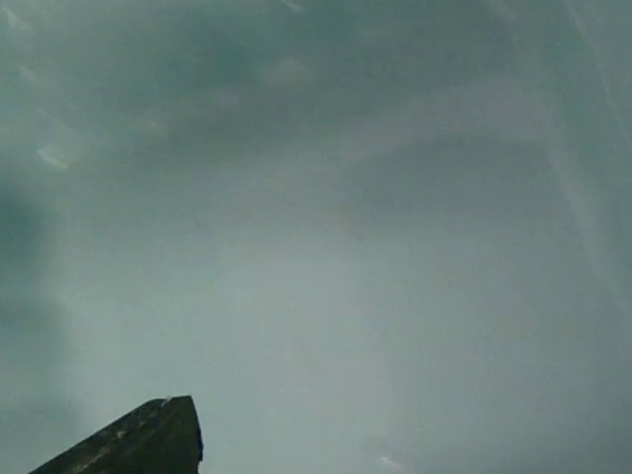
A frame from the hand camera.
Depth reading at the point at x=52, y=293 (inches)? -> 9.5
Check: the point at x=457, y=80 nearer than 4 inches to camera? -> nope
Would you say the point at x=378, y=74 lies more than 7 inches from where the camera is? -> yep
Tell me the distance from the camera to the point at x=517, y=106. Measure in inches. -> 7.8
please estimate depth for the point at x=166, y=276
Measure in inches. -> 9.0
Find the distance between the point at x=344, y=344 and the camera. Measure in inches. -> 8.1
